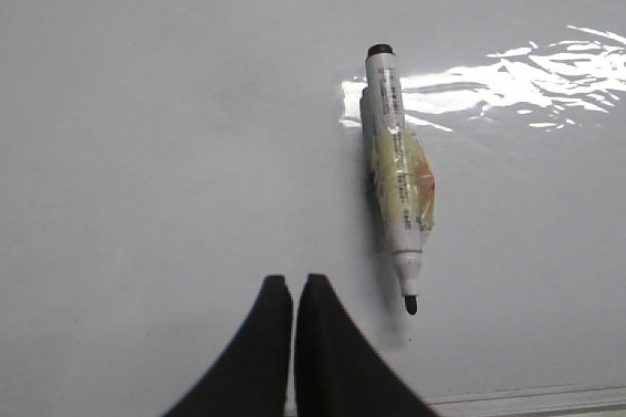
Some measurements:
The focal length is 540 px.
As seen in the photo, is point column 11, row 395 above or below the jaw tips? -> below
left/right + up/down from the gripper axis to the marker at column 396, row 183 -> right by 4.7 centimeters and down by 2.3 centimeters
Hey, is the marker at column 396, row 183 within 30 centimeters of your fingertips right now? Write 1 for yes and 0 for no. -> 1
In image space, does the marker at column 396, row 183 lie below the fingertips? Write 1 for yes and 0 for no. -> 0
